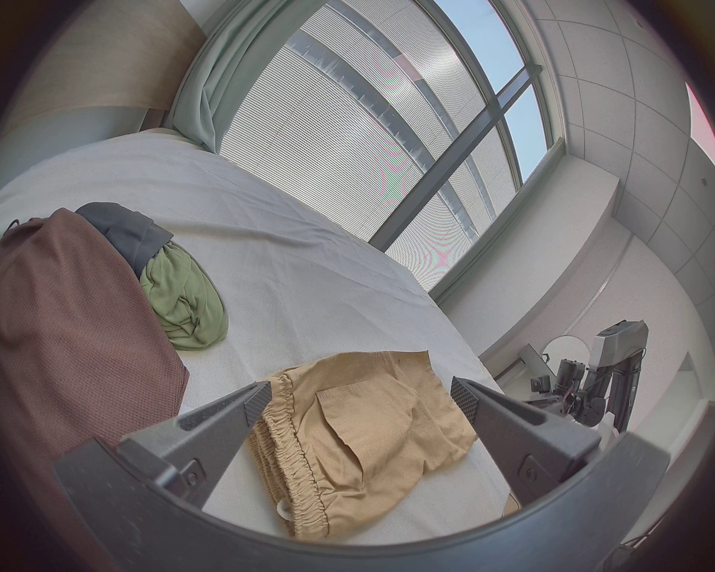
Quick one: depth of the surface at (243,281)? Roughly is fine.
Answer:
12 inches
Estimate how far the surface at (331,201) lies from the surface at (393,376) in the physical scene. Roughly is fine.
Answer:
46 inches
Can you tell how far the surface at (393,376) is from the camera? Roughly is fine.
Answer:
14 inches
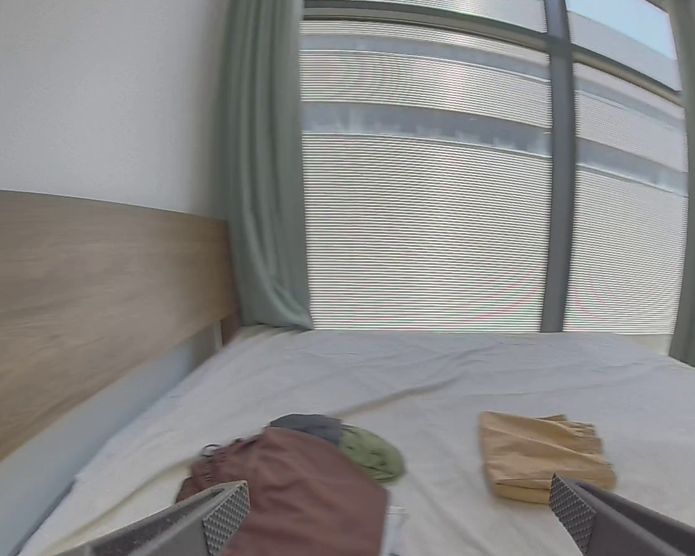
Quick one: depth of the surface at (436,520)? Roughly is fine.
Answer:
15 inches
Estimate how far the surface at (139,500) lies from the surface at (436,520) in the physical scene. Roughly is fine.
Answer:
18 inches
Can you tell how far the surface at (372,123) is from the camera? Roughly is fine.
Answer:
59 inches
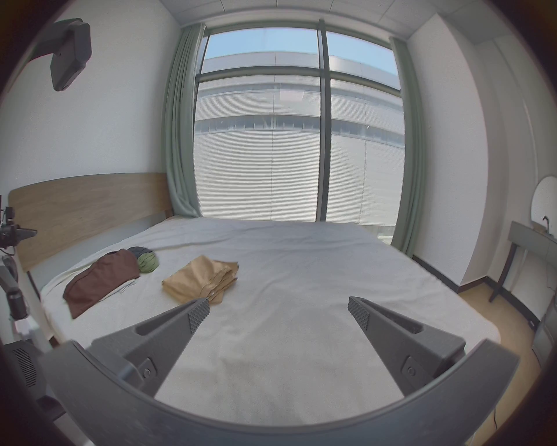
Quick one: depth of the surface at (156,264)? Roughly is fine.
Answer:
23 inches
Estimate how far the surface at (217,218) lies from the surface at (335,135) in the physical scene. Roughly is fine.
Answer:
57 inches
Can you tell how far the surface at (298,263) is from the camera? Roughly is fine.
Answer:
27 inches
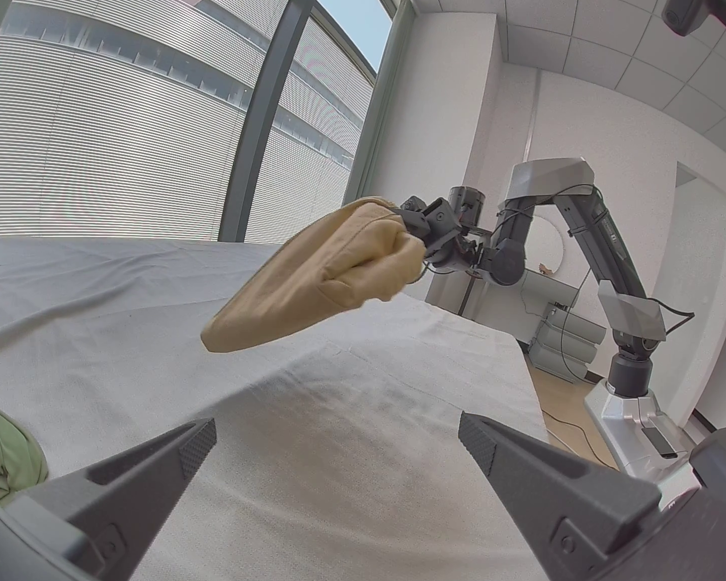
Quick one: depth of the surface at (387,84)? Roughly is fine.
Answer:
73 inches
Estimate how far the surface at (165,153) lies from the surface at (471,284) in the physical scene. Roughly is fine.
Answer:
100 inches
Can you tell how far the surface at (338,287) is from the camera? Roughly is fine.
Answer:
7 inches
